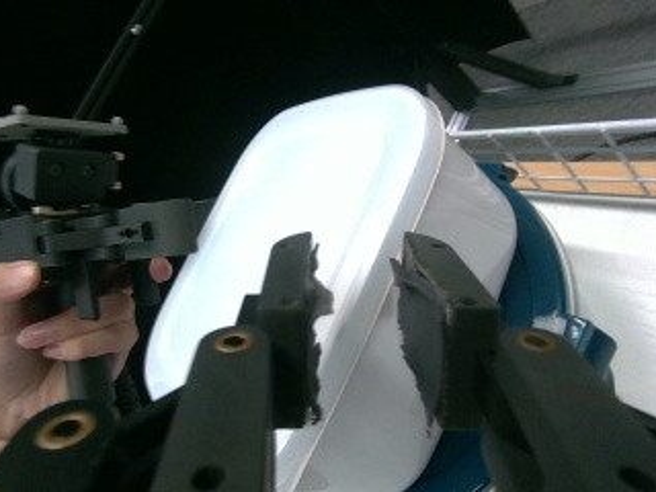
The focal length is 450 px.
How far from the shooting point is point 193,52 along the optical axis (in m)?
1.12

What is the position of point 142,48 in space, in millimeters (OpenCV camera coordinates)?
(-448, -478, 1063)

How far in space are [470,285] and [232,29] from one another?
123.5cm

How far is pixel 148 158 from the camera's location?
1.12m

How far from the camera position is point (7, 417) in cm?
24.4

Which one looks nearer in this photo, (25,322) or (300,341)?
(300,341)

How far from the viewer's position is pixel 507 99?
1349mm

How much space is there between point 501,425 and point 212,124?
3.964ft

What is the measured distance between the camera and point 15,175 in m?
0.22

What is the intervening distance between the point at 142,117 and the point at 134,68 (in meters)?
0.12

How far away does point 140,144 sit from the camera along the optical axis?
1.10 metres

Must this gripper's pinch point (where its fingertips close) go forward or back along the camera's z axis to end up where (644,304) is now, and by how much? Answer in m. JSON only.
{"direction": "forward", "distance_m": 0.215}

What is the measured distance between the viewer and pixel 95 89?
102.5cm

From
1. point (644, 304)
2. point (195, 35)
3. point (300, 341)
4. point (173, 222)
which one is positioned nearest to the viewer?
point (300, 341)

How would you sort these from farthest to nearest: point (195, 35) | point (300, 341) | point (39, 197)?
point (195, 35) → point (39, 197) → point (300, 341)

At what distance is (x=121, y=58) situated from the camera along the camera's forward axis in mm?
1031

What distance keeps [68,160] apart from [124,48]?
38.18 inches

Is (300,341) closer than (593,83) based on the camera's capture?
Yes

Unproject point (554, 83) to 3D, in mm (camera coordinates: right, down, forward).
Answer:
(629, -453, 1240)

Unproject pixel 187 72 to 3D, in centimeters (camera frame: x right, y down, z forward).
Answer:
(-35.6, -43.9, 112.0)

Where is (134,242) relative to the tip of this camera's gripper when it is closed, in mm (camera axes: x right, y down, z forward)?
(-87, -8, 70)

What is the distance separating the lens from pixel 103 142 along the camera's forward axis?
26.8 centimetres

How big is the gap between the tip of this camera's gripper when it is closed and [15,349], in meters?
0.20

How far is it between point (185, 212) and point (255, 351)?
12.8 centimetres

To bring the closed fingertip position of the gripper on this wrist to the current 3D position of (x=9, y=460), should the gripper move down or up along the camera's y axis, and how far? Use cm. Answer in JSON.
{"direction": "down", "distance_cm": 1.8}

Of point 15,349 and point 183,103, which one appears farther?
point 183,103

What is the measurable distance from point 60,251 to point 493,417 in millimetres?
185
